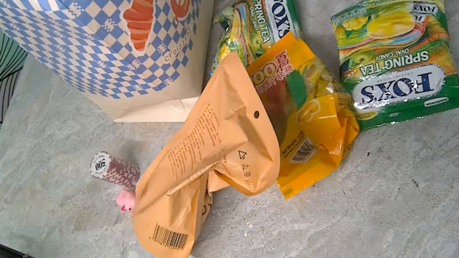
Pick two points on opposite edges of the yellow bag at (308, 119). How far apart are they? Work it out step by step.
Physical size ~ 18.2 cm
Opposite edges: (286, 35), (324, 177)
Size in pixels = sqrt((324 - 286)**2 + (177 - 35)**2) = 147 px
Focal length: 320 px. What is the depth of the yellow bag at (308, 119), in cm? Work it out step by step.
Distance from the camera = focal length * physical size / size in pixels = 320 * 18.2 / 147 = 39.6 cm
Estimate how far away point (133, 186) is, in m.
0.523
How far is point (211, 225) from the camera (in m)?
0.452
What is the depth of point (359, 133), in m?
0.406
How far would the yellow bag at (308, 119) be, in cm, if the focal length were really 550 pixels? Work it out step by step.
Distance from the camera = focal length * physical size / size in pixels = 550 * 18.2 / 147 = 68.1 cm
